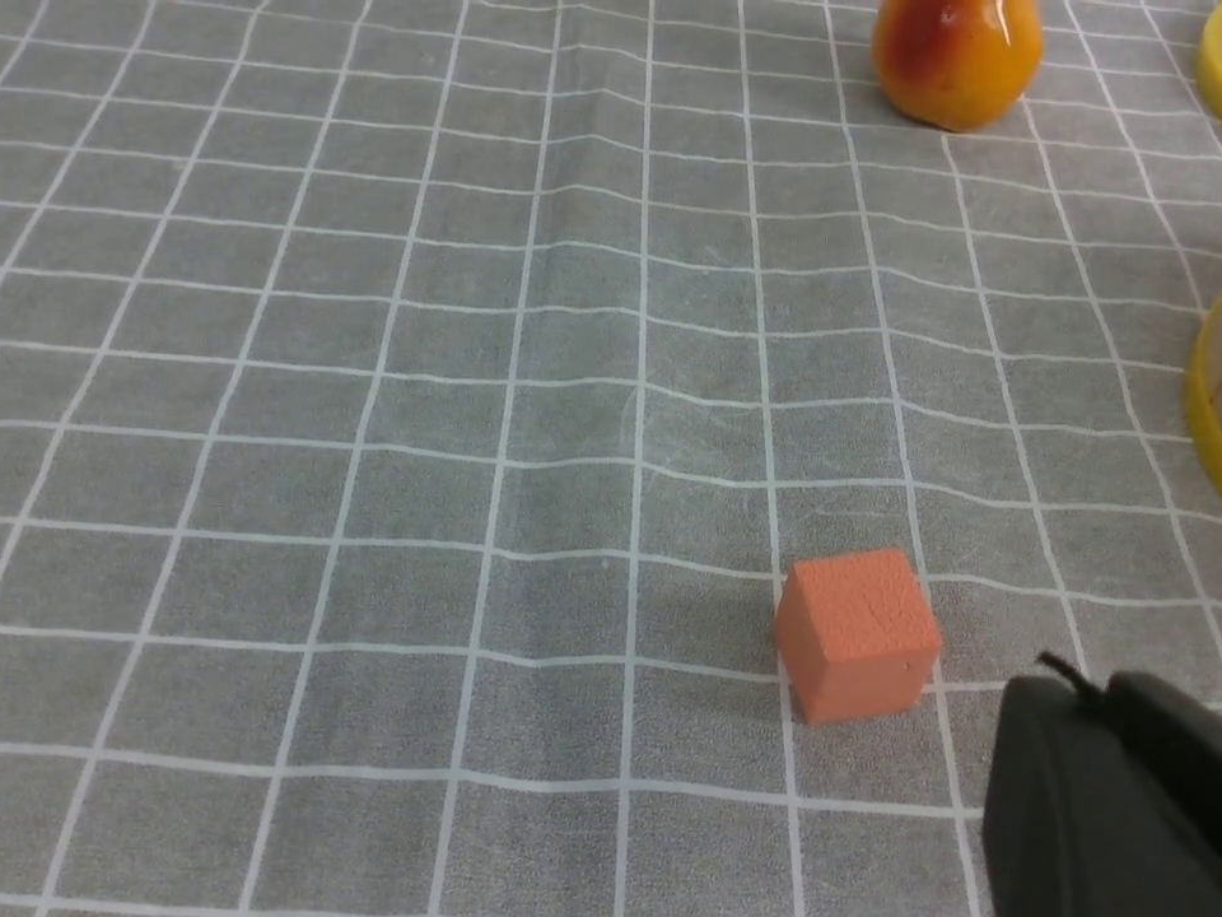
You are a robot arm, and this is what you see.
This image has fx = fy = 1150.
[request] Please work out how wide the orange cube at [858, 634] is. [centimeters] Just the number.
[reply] 4.8
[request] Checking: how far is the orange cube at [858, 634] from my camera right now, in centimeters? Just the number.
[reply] 32.3
